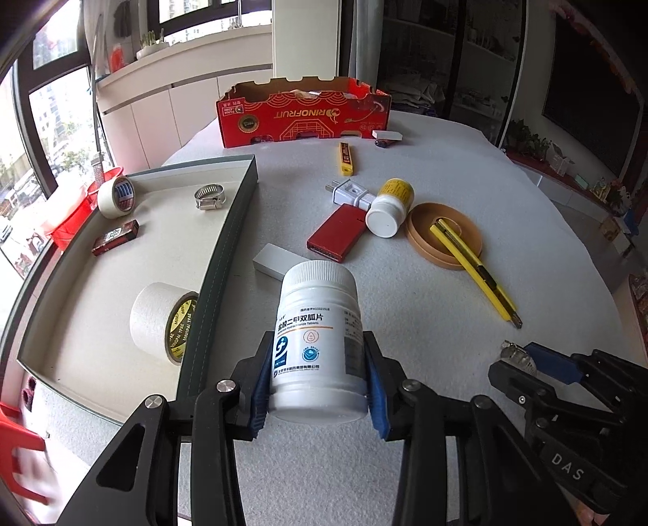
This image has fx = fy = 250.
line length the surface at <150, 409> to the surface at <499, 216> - 39 centimeters
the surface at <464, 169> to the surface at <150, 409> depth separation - 28 centimeters
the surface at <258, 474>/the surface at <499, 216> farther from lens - the surface at <499, 216>
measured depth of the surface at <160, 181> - 27 centimeters
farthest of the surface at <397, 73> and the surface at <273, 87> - the surface at <397, 73>
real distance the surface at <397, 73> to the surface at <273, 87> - 87 centimeters
